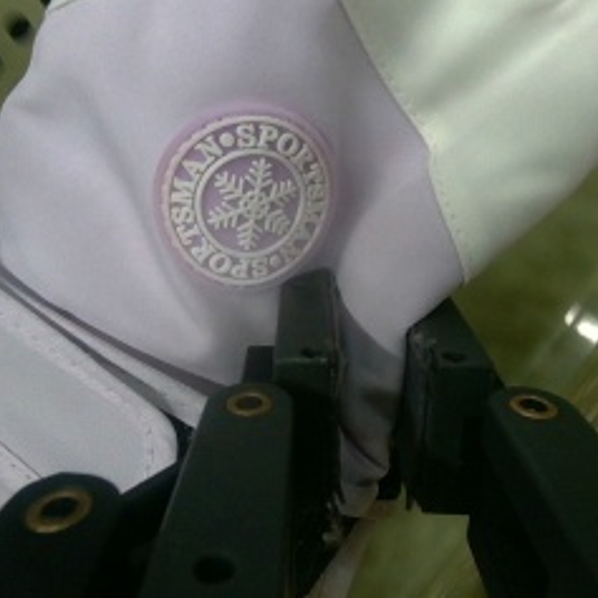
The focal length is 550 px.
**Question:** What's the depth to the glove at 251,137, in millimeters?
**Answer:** 84 millimeters

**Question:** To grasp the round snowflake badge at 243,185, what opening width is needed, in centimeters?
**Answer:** 2.7 centimeters

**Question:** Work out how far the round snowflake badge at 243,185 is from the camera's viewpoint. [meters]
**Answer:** 0.086 meters

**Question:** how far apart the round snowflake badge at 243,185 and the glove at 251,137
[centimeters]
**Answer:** 0.7 centimeters

